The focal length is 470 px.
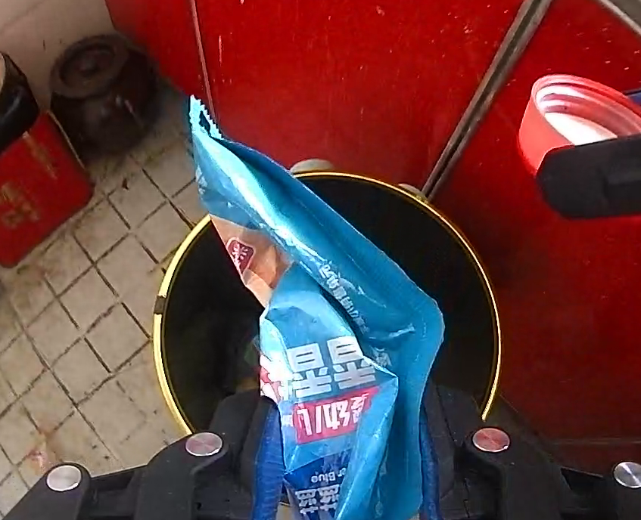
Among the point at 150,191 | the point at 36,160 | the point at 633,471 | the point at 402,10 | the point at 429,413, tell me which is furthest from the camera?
the point at 150,191

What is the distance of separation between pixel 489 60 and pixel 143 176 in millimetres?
794

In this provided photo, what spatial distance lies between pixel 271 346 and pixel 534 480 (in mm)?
63

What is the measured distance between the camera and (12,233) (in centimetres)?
74.4

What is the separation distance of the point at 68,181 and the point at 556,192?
872mm

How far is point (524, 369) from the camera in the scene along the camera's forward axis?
1.821 feet

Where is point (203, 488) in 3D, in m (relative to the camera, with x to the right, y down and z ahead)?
(-0.021, 0.040, 0.072)

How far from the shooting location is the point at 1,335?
2.507 feet

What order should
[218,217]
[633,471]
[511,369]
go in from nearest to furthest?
[633,471] < [218,217] < [511,369]

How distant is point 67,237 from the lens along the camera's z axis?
847mm

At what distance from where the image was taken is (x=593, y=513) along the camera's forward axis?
6.1 cm

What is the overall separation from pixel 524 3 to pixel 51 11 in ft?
2.900

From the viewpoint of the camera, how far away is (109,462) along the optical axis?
71.0 cm

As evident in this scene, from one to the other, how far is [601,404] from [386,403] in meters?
0.498

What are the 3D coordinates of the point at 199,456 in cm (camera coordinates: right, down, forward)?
(-2.2, 3.5, 7.6)

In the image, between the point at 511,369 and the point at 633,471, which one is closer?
the point at 633,471

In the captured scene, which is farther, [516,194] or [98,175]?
[98,175]

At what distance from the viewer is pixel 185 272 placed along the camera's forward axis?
1.077 feet

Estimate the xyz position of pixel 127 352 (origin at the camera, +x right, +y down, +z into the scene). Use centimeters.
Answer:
(-35.1, 17.0, 78.3)

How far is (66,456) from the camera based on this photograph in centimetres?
70.3

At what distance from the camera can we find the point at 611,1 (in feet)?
0.568

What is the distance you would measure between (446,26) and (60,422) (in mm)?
855

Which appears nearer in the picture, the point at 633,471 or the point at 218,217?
the point at 633,471
